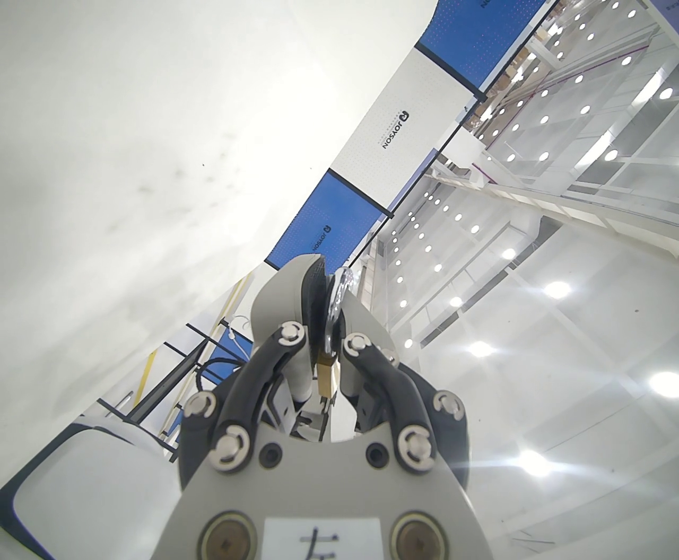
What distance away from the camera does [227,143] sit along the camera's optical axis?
155mm

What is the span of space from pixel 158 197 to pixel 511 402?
7667mm

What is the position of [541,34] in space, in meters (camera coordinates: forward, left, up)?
(8.243, -7.848, 9.108)

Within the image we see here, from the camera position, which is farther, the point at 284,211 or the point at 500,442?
the point at 500,442

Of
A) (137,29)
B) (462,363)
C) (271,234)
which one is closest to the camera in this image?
(137,29)

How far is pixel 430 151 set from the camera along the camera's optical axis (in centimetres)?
247.3

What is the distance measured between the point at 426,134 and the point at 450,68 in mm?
545

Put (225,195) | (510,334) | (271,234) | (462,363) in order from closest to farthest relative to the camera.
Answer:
(225,195)
(271,234)
(510,334)
(462,363)

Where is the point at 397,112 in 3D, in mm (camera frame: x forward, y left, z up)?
(2372, -644, 1600)

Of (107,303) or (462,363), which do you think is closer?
(107,303)

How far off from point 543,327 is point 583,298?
103.6 centimetres

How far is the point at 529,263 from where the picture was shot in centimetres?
703.4

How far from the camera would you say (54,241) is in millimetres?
94

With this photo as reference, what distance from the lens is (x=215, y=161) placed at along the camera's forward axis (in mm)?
158

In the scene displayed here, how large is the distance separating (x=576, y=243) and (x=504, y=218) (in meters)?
2.785

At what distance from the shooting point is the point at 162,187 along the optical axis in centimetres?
13.1

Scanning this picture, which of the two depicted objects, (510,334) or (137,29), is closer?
(137,29)

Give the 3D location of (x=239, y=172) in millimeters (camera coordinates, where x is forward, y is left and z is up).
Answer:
(196, 71, 84)

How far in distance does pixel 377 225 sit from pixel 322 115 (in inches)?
111.08

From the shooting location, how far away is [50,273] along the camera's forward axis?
0.336ft

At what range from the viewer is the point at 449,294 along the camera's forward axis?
9281 mm

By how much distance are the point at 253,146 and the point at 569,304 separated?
7.774 meters

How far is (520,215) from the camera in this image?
26.246 feet
